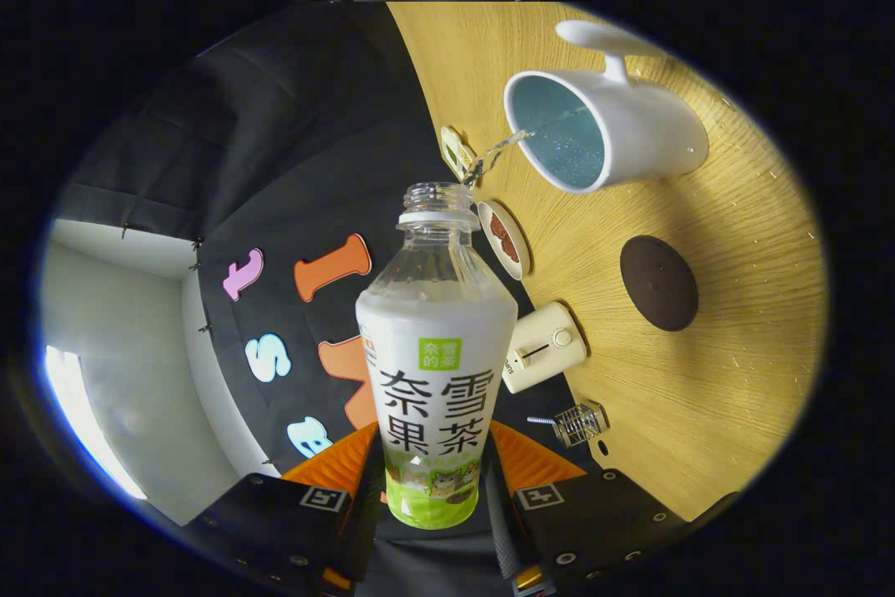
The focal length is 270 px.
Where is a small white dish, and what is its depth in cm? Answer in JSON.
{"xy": [513, 230], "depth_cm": 46.5}
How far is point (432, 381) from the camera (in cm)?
8.3
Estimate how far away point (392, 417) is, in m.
0.093
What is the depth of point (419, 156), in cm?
78.6
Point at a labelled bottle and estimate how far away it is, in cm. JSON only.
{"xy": [436, 305], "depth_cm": 7.7}
